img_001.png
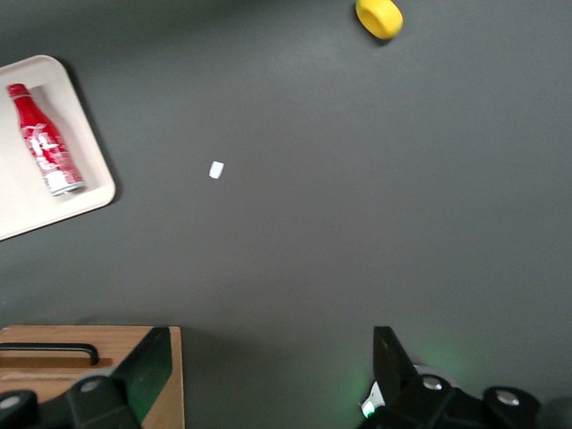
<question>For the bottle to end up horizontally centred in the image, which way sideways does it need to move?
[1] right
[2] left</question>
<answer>1</answer>
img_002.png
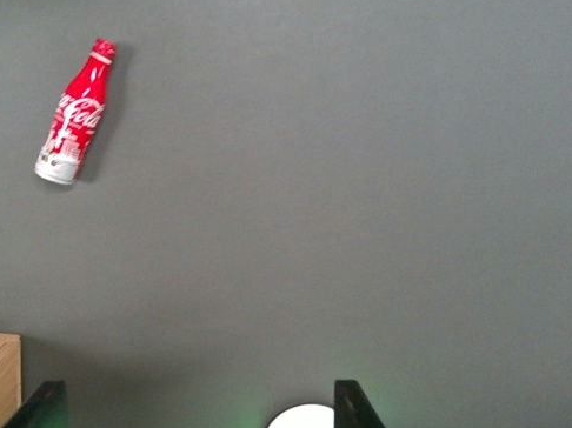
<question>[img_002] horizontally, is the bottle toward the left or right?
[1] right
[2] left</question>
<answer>2</answer>
